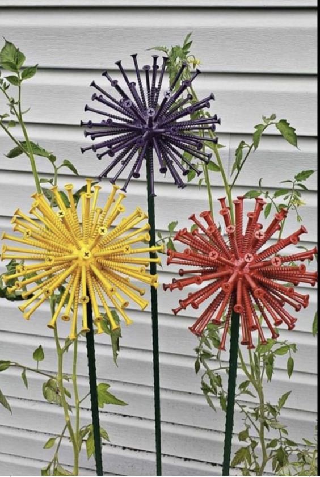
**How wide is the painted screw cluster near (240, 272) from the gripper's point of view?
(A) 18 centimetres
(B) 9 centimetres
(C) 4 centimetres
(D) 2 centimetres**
(A) 18 centimetres

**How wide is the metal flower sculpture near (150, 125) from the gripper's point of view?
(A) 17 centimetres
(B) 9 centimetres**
(A) 17 centimetres

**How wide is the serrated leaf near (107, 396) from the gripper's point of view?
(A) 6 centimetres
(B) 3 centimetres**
(B) 3 centimetres

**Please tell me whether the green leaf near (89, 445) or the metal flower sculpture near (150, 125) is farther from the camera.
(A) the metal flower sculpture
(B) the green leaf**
(B) the green leaf

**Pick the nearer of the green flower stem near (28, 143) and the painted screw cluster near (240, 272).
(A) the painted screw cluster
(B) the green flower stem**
(A) the painted screw cluster

